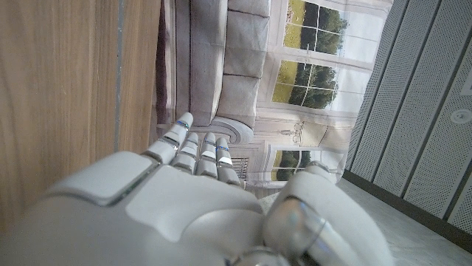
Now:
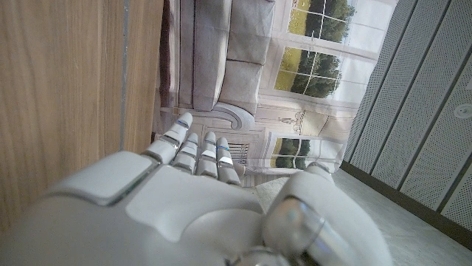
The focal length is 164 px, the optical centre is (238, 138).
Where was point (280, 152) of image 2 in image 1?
[281, 165]
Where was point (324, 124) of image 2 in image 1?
[324, 135]
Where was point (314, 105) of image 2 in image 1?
[312, 116]
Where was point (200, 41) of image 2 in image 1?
[196, 57]
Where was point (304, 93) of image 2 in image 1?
[302, 104]
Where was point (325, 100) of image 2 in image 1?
[323, 111]
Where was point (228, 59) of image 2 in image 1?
[224, 73]
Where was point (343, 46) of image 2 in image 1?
[338, 58]
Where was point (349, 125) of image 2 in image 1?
[348, 134]
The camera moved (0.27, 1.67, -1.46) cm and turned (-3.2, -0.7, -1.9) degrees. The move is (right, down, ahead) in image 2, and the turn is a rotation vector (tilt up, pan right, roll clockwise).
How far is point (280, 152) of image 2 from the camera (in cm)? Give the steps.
Same point in image 1: (281, 165)
Lens distortion: small
Without the rotation = (281, 165) rotated by (3.2, 0.7, 1.9) degrees = (282, 157)
Parallax in y = 157 - 152 = 5 px, too small to triangulate
Estimated depth: about 76.6 cm
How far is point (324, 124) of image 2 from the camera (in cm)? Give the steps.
Same point in image 1: (324, 135)
Lens distortion: small
Without the rotation = (324, 135) rotated by (3.2, 0.7, 1.9) degrees = (327, 129)
Parallax in y = 129 - 124 = 5 px, too small to triangulate
Estimated depth: about 75.7 cm
